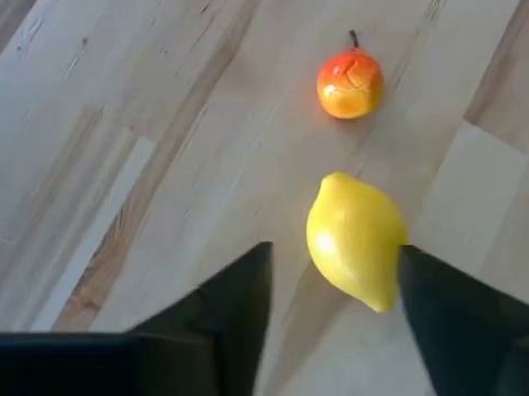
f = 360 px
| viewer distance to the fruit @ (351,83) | 16.2 centimetres. |
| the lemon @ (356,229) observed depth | 14.6 centimetres. |
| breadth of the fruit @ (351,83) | 3.0 centimetres. |
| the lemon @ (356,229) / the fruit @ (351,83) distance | 6.6 centimetres. |
